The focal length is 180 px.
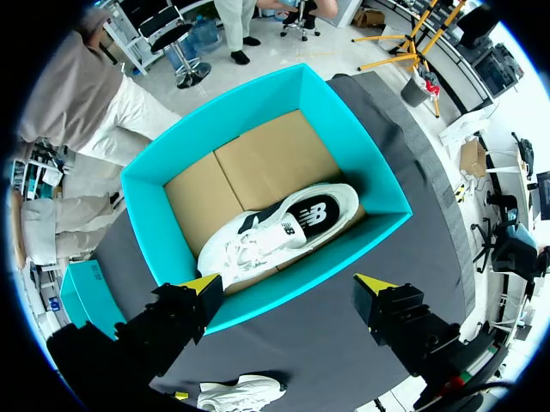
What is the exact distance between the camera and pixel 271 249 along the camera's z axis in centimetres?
25.3

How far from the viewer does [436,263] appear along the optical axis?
355mm

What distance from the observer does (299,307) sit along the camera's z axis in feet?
1.108

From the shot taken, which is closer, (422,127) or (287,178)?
(287,178)

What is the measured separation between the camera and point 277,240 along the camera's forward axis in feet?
0.834

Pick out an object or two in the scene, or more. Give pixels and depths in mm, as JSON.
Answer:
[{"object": "boxed shoe", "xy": [275, 227], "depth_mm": 258}]

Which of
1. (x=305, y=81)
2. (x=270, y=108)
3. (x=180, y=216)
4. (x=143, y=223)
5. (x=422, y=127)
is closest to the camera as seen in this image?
(x=143, y=223)

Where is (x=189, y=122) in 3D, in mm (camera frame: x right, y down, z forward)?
(-154, -138, 225)

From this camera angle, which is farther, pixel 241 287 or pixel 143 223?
pixel 241 287

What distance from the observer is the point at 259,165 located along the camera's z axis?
1.141 ft

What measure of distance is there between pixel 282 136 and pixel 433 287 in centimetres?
56.0

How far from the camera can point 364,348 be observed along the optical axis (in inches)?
13.15

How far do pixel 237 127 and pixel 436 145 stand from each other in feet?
6.007

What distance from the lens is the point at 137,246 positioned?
13.03 inches

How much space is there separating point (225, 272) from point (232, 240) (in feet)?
0.185

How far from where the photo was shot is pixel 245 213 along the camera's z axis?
32.1 cm

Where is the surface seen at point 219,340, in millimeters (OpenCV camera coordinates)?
(-164, 306, 324)

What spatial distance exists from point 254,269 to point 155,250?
0.544 ft
